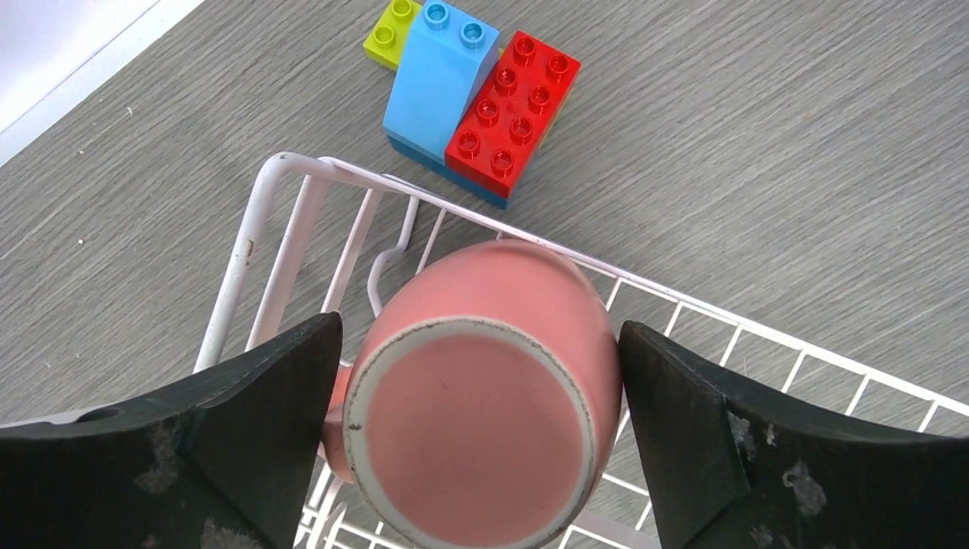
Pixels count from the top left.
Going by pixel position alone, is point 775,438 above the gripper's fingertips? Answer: No
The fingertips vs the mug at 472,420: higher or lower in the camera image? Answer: Higher
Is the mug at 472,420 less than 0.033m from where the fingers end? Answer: No
